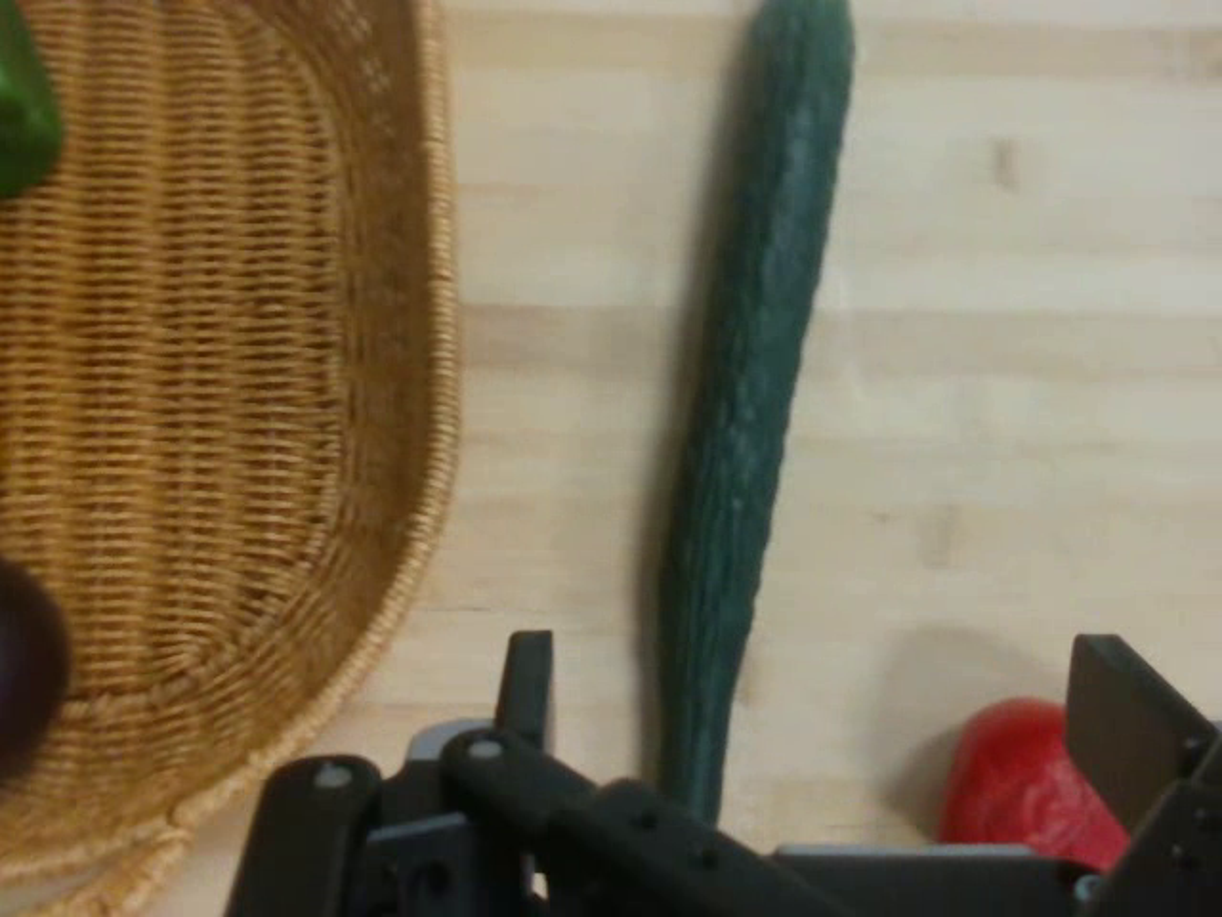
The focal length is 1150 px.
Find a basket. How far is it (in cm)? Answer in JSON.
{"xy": [231, 342], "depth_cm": 41.1}
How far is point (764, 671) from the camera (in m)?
0.398
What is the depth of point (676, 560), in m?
0.396
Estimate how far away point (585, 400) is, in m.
0.416
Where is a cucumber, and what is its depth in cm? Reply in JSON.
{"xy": [799, 42], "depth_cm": 41.3}
